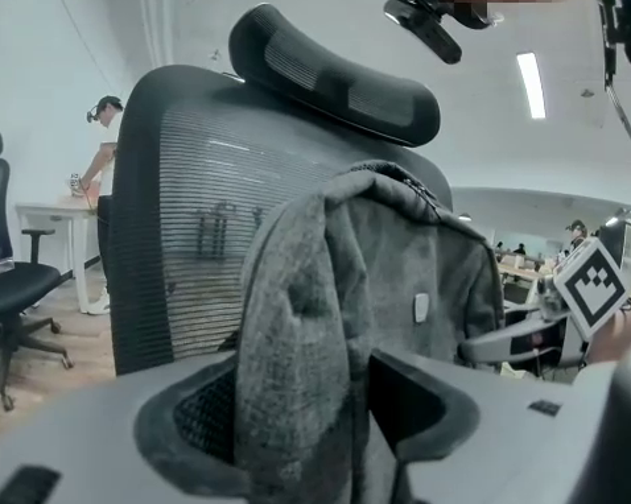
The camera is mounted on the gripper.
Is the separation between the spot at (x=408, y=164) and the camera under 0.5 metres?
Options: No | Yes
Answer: Yes
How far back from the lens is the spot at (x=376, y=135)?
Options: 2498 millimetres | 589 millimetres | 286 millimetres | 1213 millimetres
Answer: 286 millimetres
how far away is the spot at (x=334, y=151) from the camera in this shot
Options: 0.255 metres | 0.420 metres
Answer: 0.255 metres
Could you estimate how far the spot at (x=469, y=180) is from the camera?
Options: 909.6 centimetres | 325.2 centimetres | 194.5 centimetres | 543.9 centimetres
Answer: 325.2 centimetres
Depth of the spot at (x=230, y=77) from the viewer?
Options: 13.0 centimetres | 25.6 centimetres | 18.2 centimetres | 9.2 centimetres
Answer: 18.2 centimetres
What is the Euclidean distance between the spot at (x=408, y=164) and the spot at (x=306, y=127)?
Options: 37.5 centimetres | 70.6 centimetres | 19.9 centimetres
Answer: 19.9 centimetres
